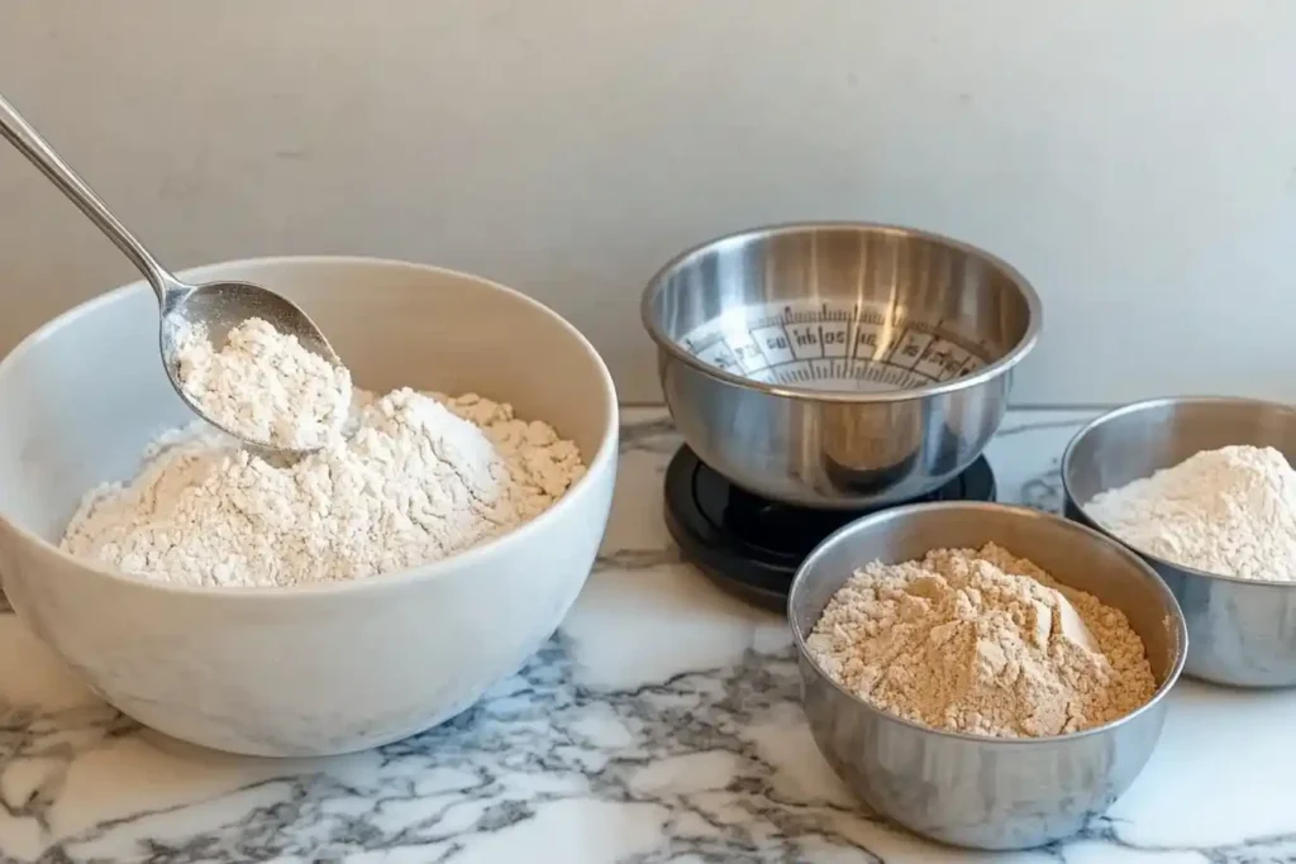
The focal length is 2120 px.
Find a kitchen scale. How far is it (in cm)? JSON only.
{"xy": [828, 386], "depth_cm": 86.2}
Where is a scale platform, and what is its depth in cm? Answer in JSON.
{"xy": [766, 526], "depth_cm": 80.3}
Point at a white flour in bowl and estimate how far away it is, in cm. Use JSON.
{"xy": [327, 499], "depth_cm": 72.5}
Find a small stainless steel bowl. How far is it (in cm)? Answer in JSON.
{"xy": [967, 762], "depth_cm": 65.9}
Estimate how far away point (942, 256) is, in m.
0.852
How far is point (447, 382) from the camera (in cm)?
83.6
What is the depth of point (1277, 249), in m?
0.872
